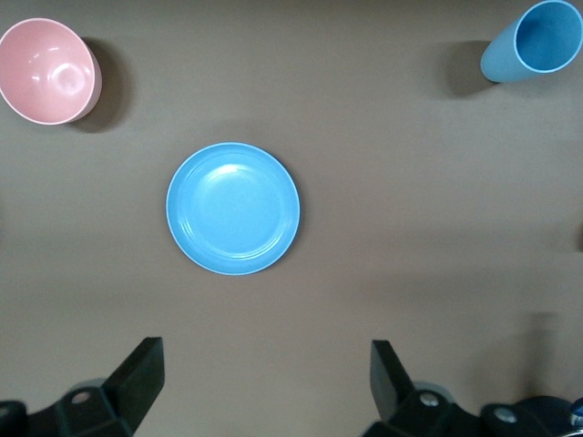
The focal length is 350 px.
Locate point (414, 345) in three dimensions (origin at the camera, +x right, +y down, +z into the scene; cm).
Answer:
(19.5, 20.4, 56.8)

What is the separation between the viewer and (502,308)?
55.5 cm

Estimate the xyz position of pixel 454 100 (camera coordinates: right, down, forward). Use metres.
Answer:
(0.233, -0.173, 0.508)

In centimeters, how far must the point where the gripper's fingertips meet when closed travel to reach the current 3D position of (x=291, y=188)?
37.0

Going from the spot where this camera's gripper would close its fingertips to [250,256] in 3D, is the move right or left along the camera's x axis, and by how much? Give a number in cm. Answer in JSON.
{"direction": "left", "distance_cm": 5.5}

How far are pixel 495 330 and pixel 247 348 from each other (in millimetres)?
401

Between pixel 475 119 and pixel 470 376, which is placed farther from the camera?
pixel 470 376

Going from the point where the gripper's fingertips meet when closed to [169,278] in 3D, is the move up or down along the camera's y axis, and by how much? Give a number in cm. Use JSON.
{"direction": "down", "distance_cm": 3.3}

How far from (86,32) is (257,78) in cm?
25.7

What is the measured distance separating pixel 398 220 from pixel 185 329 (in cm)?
38.2

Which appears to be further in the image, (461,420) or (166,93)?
(166,93)

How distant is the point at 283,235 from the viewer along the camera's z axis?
1.752ft

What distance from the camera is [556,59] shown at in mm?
437

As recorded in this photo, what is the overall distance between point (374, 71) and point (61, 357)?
68.1cm

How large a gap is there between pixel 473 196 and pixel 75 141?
609 millimetres

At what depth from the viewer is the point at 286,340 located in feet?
1.879

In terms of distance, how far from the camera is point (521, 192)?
0.526 meters

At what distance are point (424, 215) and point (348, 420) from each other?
36.8 cm

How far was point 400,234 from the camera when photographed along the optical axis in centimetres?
54.0

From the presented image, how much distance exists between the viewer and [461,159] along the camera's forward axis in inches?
20.50

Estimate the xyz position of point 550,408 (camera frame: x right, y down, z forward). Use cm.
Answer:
(41.0, 30.1, 55.9)

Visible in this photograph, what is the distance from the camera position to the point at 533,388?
575 millimetres

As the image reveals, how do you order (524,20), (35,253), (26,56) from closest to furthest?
(524,20)
(26,56)
(35,253)

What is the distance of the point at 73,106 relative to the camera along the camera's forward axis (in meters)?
0.508

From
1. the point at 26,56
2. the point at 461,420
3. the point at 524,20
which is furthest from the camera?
the point at 26,56

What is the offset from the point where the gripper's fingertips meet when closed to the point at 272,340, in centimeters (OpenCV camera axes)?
(-2.3, 13.6, 40.9)

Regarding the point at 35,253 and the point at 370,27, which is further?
the point at 35,253
